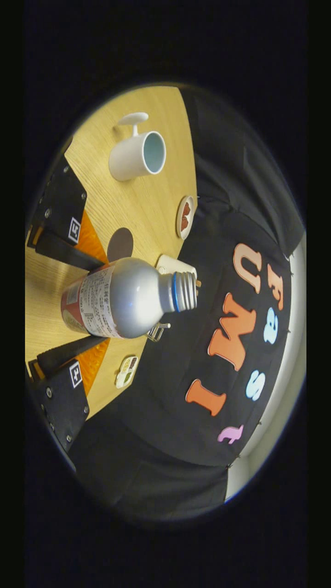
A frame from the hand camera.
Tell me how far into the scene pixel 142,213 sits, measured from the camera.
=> It's 12.3 inches away.
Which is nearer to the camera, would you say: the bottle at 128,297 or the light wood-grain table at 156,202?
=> The bottle.
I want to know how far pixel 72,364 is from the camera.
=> 2.7 inches.
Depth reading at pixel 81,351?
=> 3.5 inches from the camera.
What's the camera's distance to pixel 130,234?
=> 12.0 inches.
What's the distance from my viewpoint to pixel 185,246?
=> 34.7 inches, roughly.
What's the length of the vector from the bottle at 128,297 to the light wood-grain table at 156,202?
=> Best guess: 14.0 inches.
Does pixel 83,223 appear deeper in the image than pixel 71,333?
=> No
